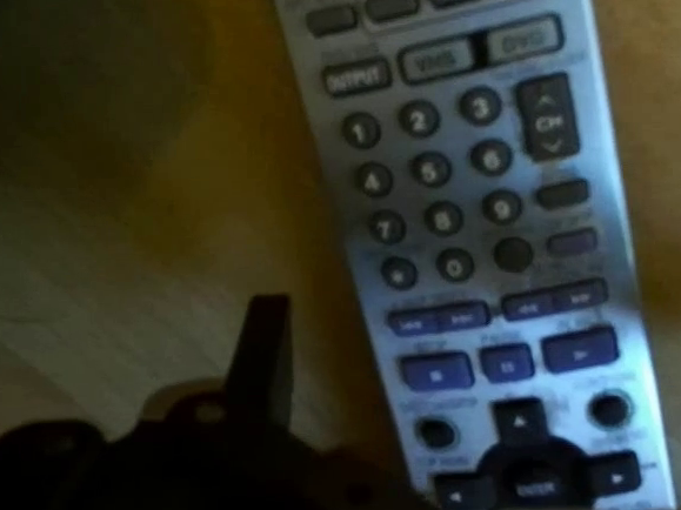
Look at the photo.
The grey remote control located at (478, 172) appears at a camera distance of 14.2 centimeters.
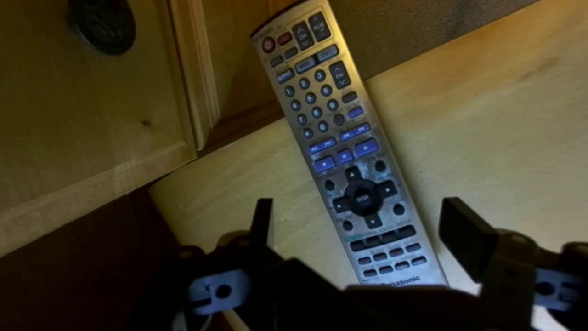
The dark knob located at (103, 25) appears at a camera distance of 15.7 centimeters.
